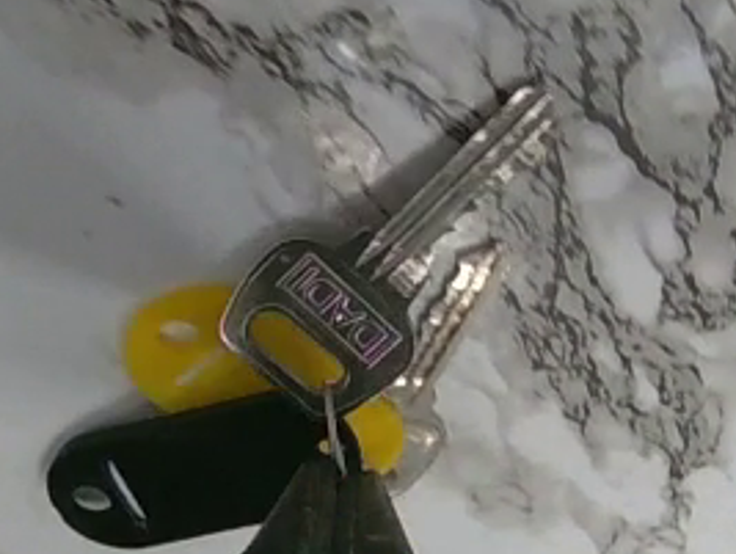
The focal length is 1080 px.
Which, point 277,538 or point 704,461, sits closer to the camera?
point 277,538

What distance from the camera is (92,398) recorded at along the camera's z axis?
0.509ft

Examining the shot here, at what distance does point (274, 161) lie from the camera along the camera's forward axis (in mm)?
136

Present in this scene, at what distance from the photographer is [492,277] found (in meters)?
0.155

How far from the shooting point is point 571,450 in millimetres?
186

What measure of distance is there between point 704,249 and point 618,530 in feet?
0.226

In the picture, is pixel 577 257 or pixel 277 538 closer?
pixel 277 538

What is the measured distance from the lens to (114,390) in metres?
0.155

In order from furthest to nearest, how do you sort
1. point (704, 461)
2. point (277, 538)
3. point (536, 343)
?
point (704, 461) > point (536, 343) > point (277, 538)

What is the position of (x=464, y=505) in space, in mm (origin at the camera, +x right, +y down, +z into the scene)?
(17, 41, 190)

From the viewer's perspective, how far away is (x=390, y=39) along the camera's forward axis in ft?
0.421

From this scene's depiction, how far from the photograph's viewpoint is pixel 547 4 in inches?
5.10

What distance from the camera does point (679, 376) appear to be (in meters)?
0.179

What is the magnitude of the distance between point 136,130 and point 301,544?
0.053 meters

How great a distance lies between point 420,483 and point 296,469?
1.34 inches

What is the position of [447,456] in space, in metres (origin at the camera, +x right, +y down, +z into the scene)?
(0.013, 0.030, 0.180)

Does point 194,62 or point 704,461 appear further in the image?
point 704,461

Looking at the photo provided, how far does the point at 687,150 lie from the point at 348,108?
0.048 m

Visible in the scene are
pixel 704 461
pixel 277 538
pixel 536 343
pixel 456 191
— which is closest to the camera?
pixel 277 538

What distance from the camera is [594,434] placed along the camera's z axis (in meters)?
0.184

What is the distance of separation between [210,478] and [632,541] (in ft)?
0.309

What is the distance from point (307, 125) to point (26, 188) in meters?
0.035

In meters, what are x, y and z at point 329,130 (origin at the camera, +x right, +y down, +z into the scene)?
(-0.005, -0.018, 0.135)
